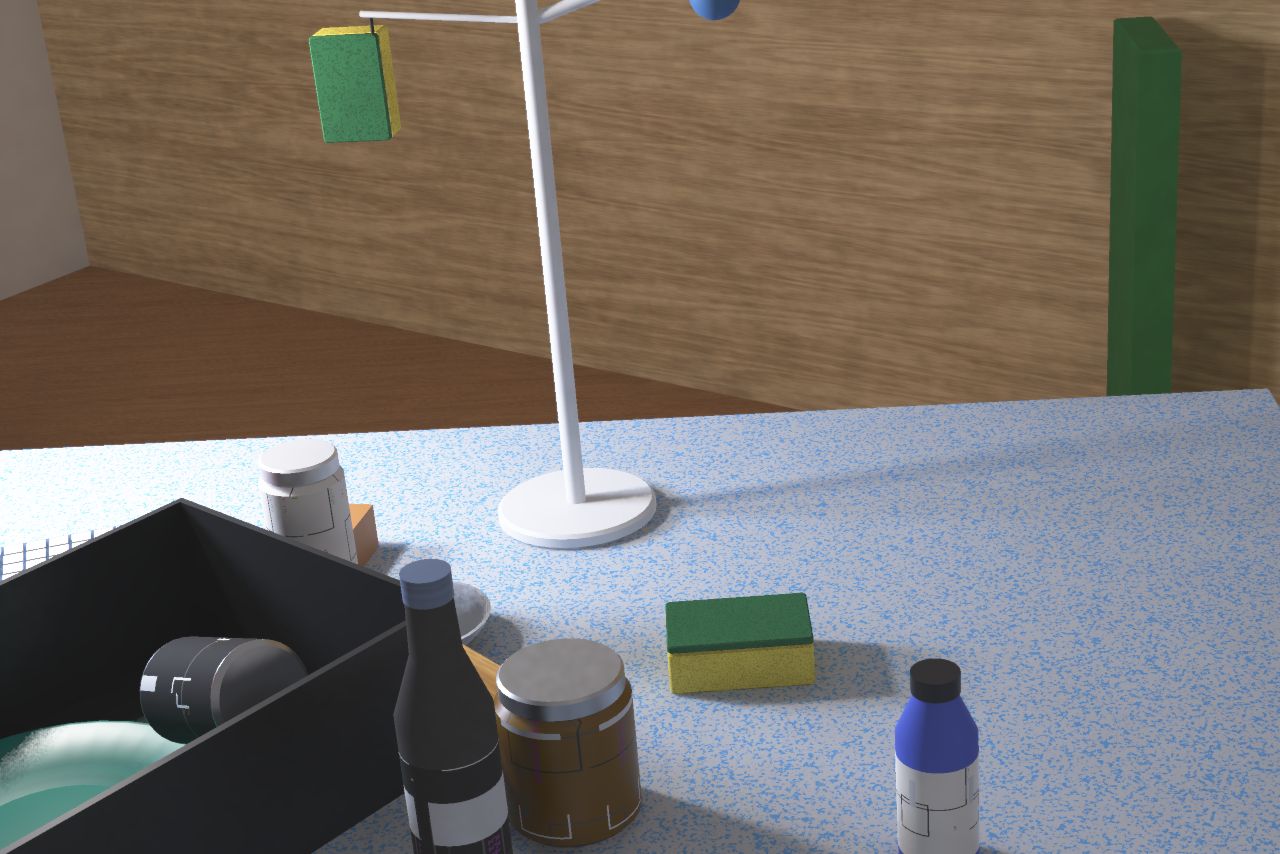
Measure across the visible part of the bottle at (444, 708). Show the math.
Real span ≈ 5.8 cm
Edges: (394, 715), (493, 703)
Apparent span = sqrt((493 - 394)^2 + (715 - 703)^2) = 100 px
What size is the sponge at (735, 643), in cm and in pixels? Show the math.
Real span ≈ 10.4 cm
Edges: (667, 648), (812, 638)
Apparent span = sqrt((812 - 667)^2 + (648 - 638)^2) = 145 px
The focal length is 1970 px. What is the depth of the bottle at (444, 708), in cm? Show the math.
Depth = focal length * real span / apparent span = 1970 * 5.8 / 100 = 114.3 cm
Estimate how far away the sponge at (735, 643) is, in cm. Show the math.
Depth = focal length * real span / apparent span = 1970 * 10.4 / 145 = 141.3 cm
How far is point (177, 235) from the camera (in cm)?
493.9
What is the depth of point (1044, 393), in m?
3.614
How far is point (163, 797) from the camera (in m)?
1.181
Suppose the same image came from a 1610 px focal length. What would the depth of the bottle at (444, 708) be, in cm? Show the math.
Depth = focal length * real span / apparent span = 1610 * 5.8 / 100 = 93.4 cm
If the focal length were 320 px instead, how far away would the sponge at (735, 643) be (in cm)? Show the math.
Depth = focal length * real span / apparent span = 320 * 10.4 / 145 = 23.0 cm
